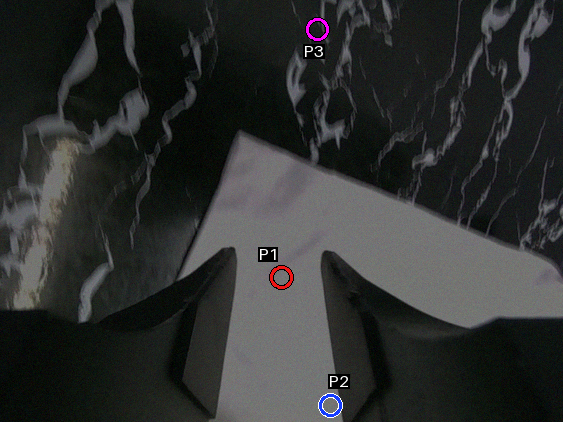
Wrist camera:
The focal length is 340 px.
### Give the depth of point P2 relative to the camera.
280 mm, roughly.

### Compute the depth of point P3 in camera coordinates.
Close to 188 mm.

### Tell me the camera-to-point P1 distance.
Looks like 226 mm.

